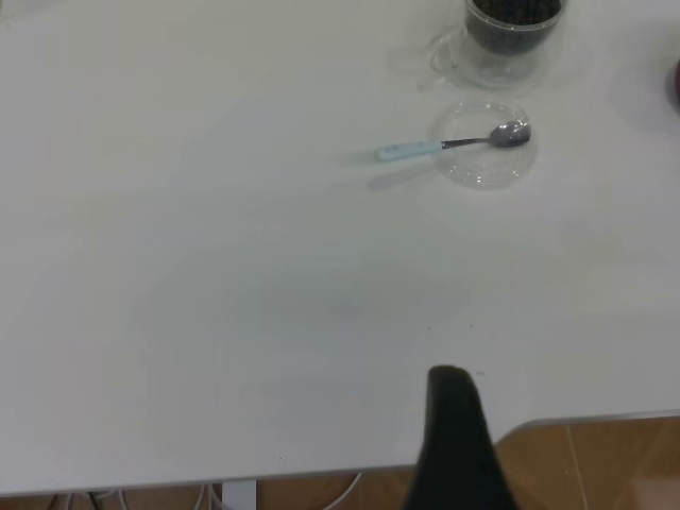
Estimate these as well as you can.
What's the camera's distance to pixel [183, 401]? Use a full sentence. -> From the viewpoint of this photo, pixel [183, 401] is 46.2 centimeters away.
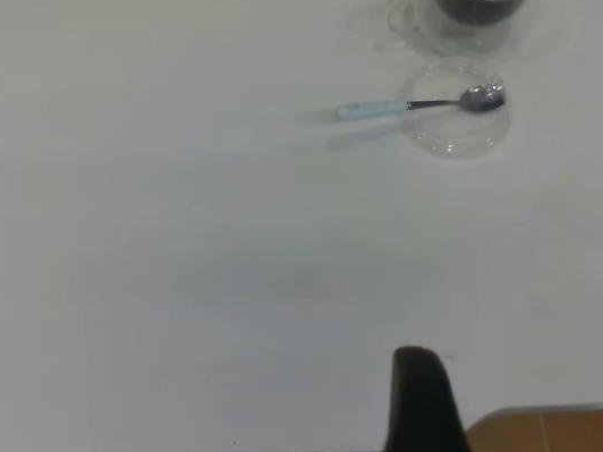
What's the camera's distance to pixel [584, 110]? Use a full sentence. -> From the viewpoint of this photo, pixel [584, 110] is 55.3 centimeters away.
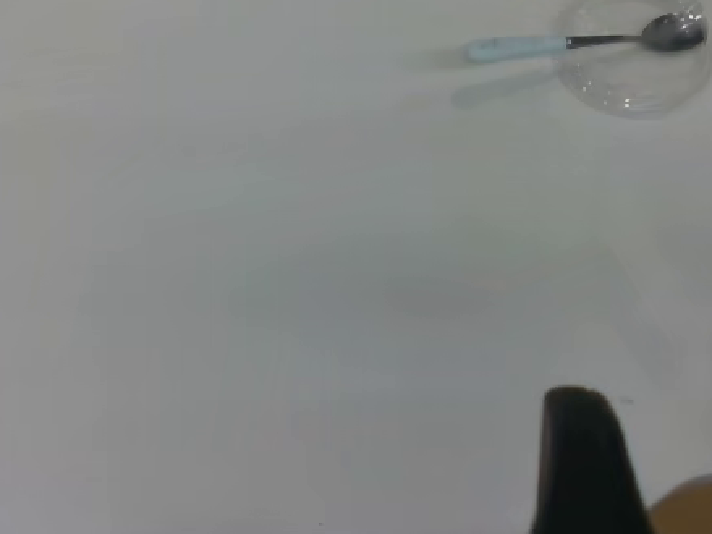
What's the camera's distance to pixel [533, 151]? Use a full sentence. -> From the viewpoint of this photo, pixel [533, 151] is 51.9 centimeters away.
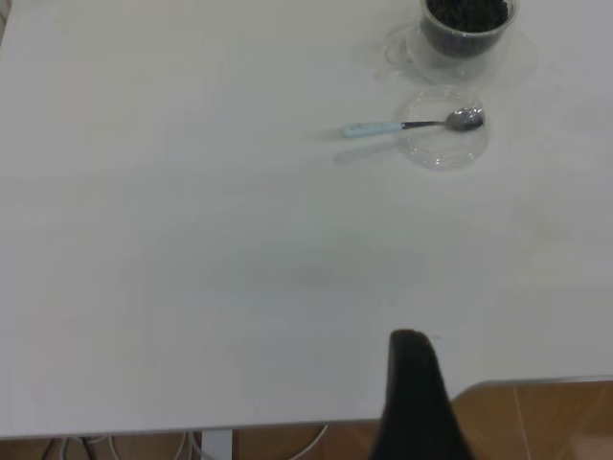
What's the camera's distance to pixel [278, 318]? Use a full sentence. -> From the viewpoint of this photo, pixel [278, 318] is 47.5 centimeters away.
